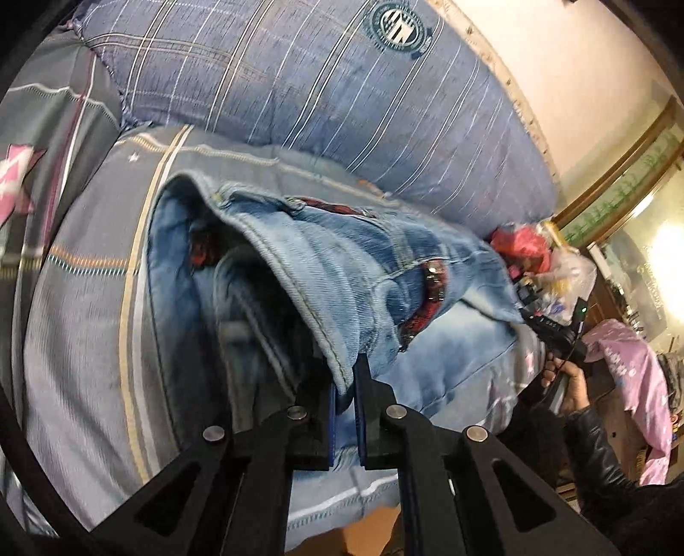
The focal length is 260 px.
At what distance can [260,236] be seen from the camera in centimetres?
9.8

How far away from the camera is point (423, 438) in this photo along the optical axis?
0.208 feet

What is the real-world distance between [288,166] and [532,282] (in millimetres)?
799

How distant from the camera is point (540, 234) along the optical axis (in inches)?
32.48

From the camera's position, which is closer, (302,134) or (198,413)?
(198,413)

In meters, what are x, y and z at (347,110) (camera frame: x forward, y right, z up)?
(0.381, 0.011, 0.320)

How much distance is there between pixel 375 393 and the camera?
3.52 inches

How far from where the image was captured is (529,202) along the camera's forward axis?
857 mm

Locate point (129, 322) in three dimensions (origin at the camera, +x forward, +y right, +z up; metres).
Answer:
(0.137, -0.146, -0.020)

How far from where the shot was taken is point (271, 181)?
308 millimetres

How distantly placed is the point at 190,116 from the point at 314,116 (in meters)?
0.206

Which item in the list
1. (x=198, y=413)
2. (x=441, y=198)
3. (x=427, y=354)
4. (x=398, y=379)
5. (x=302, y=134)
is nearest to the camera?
(x=198, y=413)

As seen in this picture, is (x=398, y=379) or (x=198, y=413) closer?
(x=198, y=413)

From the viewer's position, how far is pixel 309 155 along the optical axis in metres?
0.413

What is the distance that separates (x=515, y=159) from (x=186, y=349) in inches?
38.73

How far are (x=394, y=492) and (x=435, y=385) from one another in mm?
124

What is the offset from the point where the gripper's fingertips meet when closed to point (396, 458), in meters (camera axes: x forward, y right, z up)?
(-0.065, 0.017, -0.014)

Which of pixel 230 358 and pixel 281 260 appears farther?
pixel 230 358

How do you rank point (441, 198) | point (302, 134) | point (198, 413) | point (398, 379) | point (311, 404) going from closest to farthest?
1. point (311, 404)
2. point (198, 413)
3. point (398, 379)
4. point (302, 134)
5. point (441, 198)

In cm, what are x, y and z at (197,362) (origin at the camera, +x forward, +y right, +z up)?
(15.0, -9.4, -4.5)

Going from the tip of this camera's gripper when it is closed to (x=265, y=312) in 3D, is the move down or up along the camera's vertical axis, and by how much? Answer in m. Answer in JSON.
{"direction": "up", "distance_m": 0.024}

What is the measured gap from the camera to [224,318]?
0.525ft

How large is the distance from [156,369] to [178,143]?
0.304 m

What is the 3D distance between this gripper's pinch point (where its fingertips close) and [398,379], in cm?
12.2

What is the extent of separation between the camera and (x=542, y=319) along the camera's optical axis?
394mm

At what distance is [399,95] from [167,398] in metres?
0.565

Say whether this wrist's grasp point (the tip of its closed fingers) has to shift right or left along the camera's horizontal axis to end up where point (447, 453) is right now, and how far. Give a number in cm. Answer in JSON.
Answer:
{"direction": "right", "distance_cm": 3.1}
